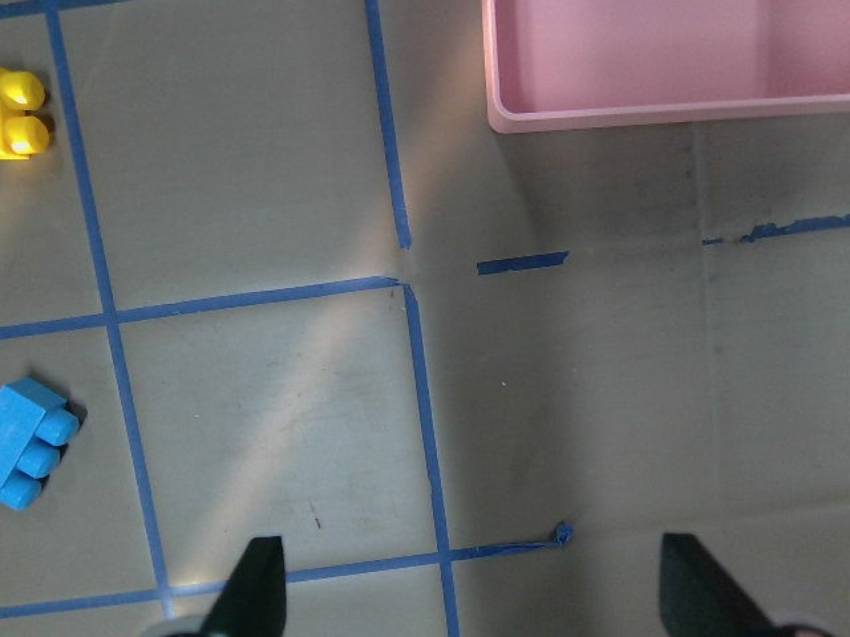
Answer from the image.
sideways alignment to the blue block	left 31.8 centimetres
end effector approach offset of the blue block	31.3 centimetres
